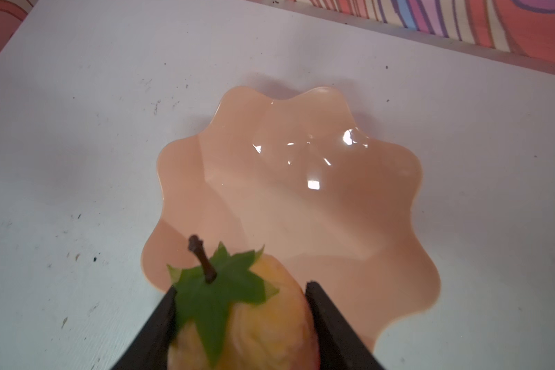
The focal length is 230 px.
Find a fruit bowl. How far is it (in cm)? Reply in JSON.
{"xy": [281, 178], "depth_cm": 27.5}
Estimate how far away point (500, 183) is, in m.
0.257
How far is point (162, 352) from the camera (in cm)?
6.9
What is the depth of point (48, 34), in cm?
39.6
